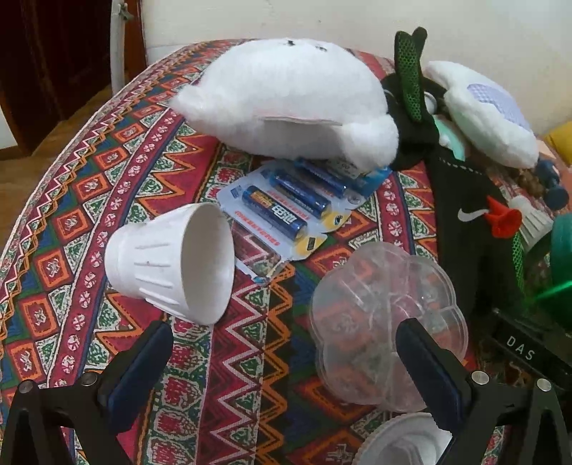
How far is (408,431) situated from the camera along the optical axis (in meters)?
0.107

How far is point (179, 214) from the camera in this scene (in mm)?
116

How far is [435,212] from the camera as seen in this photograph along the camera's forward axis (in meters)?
0.218

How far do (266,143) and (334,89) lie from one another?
0.189ft

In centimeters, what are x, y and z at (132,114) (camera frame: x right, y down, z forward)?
(-18.9, -15.9, 25.7)

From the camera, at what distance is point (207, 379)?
134 millimetres

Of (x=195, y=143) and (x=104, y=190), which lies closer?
(x=104, y=190)

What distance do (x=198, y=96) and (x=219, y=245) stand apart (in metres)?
0.099

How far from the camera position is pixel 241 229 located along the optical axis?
184mm

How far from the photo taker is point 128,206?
186 millimetres

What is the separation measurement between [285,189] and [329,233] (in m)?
0.048

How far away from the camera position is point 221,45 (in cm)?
43.2

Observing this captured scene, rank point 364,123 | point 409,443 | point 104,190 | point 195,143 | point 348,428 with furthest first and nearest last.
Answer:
point 195,143
point 104,190
point 364,123
point 348,428
point 409,443

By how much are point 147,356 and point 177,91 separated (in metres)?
0.337

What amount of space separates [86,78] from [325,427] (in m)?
1.806

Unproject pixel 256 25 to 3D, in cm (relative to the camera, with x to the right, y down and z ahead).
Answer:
(-7.7, -52.7, 48.3)

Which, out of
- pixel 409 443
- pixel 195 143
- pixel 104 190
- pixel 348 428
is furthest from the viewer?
pixel 195 143

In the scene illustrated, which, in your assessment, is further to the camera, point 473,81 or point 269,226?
point 473,81

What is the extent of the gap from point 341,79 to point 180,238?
13.6cm

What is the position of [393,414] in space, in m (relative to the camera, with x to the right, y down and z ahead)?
(0.063, 0.102, 0.132)

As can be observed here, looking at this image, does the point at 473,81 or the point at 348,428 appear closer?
the point at 348,428

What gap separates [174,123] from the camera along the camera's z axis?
247 mm

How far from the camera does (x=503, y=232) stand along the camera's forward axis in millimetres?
188
